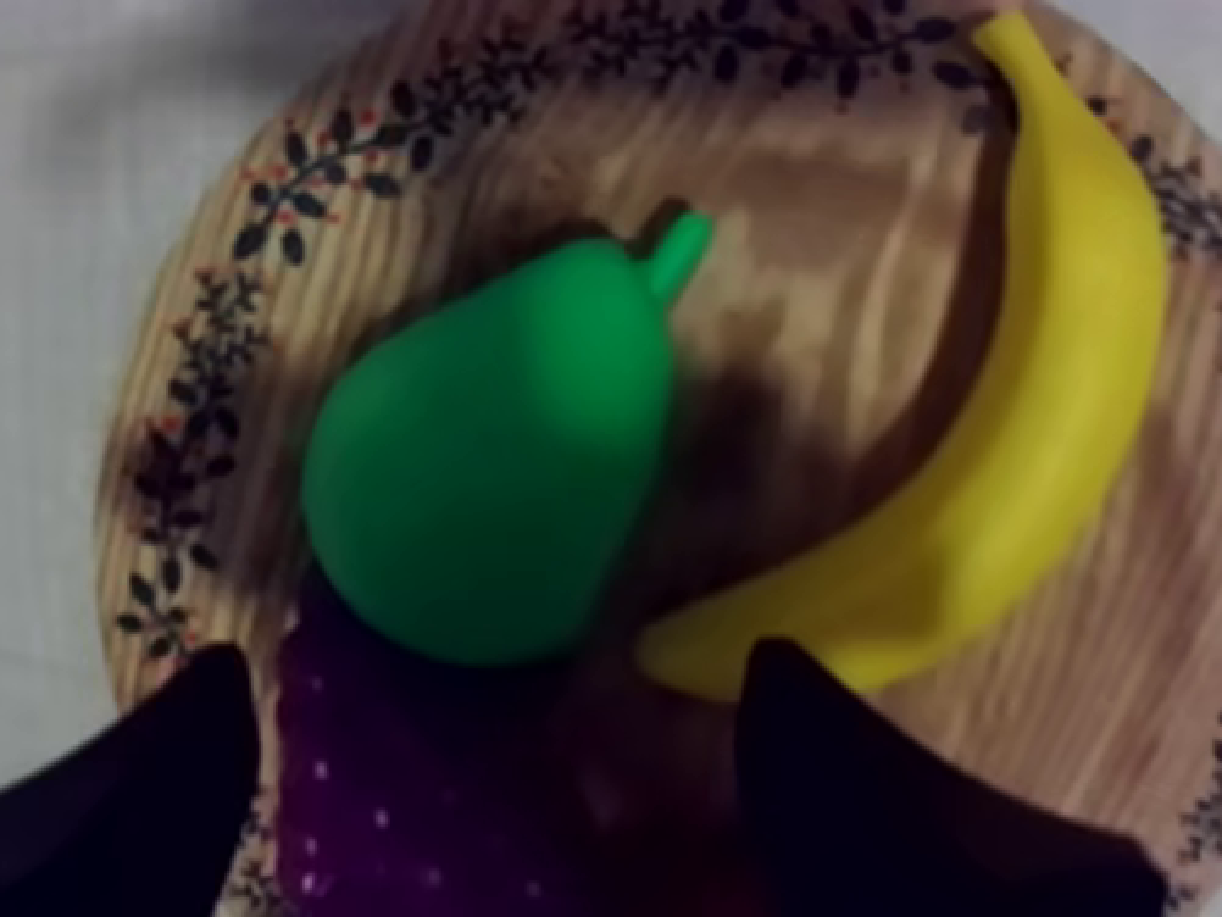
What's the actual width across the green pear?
5.9cm
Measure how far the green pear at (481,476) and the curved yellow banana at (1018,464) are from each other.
9.5cm
